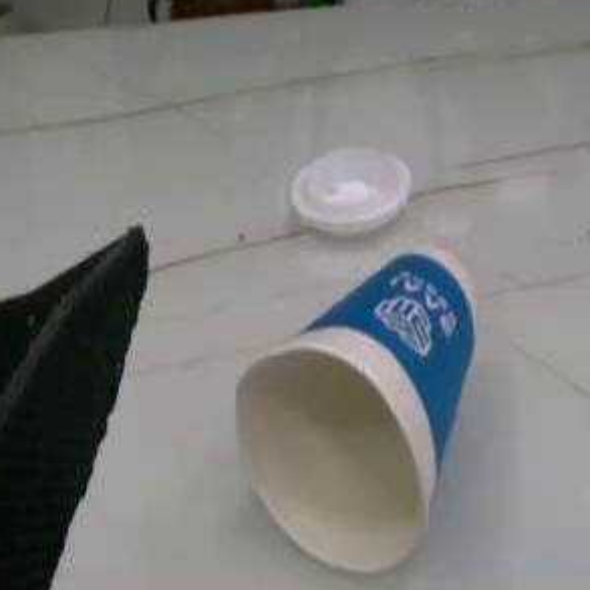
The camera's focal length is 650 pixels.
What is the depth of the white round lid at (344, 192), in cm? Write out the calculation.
Real size ~ 9.4 cm
Edge pixels: (290, 192), (409, 192)
Size in the image = 409 - 290 = 119 px
Depth = focal length * real size / size in the image = 650 * 9.4 / 119 = 51.3 cm
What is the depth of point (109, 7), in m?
2.66
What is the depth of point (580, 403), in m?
0.34
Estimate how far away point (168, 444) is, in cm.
34.7
